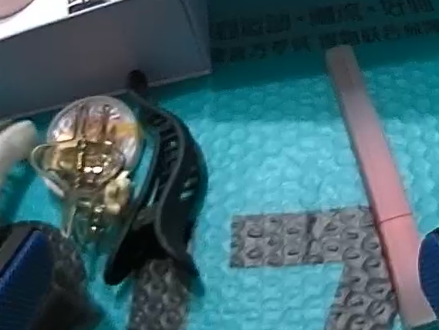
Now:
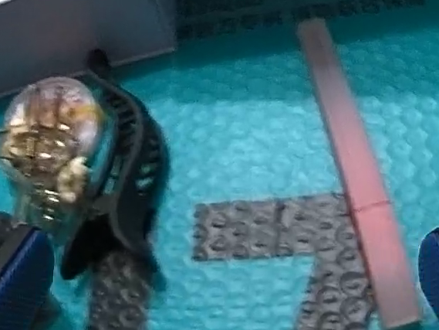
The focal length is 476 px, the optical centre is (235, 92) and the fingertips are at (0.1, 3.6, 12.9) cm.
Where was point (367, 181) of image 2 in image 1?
[391, 196]
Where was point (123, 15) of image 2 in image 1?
[162, 39]
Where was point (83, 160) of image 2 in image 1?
[127, 174]
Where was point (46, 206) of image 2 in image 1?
[92, 217]
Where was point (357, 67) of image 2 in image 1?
[381, 91]
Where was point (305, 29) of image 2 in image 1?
[332, 55]
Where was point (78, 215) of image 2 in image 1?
[121, 225]
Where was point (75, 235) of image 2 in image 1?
[120, 244]
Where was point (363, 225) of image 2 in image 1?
[387, 235]
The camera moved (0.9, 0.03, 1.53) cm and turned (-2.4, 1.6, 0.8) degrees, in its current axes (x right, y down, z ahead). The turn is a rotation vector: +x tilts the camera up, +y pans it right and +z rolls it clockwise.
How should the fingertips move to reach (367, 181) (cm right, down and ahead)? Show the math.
Same point in image 1: (391, 196)
Lens distortion: too large to triangulate
Depth ≈ 15.3 cm
Right of the camera ≈ 4.4 cm
Down from the camera ≈ 3.0 cm
From the fingertips = (right, down, depth) - fingertips = (4.4, 3.0, 15.3) - (0.1, 3.6, 12.9) = (4.3, -0.6, 2.4) cm
If I closed now, would that point be between the fingertips? no
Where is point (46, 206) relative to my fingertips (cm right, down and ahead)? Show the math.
Same point in image 1: (92, 217)
Lens distortion: too large to triangulate
Depth ≈ 16.5 cm
Right of the camera ≈ -7.1 cm
Down from the camera ≈ 4.3 cm
From the fingertips = (right, down, depth) - fingertips = (-7.1, 4.3, 16.5) - (0.1, 3.6, 12.9) = (-7.2, 0.7, 3.6) cm
If I closed now, would that point be between the fingertips? no
